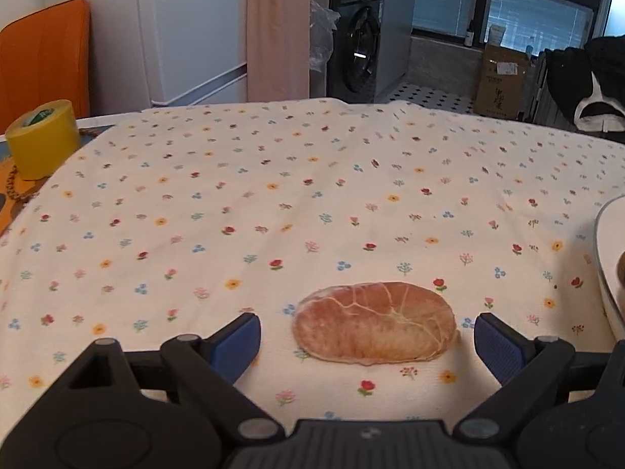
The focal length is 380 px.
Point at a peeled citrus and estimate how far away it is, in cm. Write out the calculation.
Position in the image: (376, 322)
Endpoints: (292, 328), (455, 319)
Span in pixels = sqrt((455 - 292)^2 + (328 - 319)^2) = 163 px
Physical span ≈ 7.3 cm
Distance = focal length * physical span / span in pixels = 380 * 7.3 / 163 = 17.0 cm
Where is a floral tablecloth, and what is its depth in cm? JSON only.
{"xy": [322, 194], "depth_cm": 24.1}
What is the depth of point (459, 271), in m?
0.207
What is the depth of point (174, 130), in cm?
31.7
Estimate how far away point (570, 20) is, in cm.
201.7
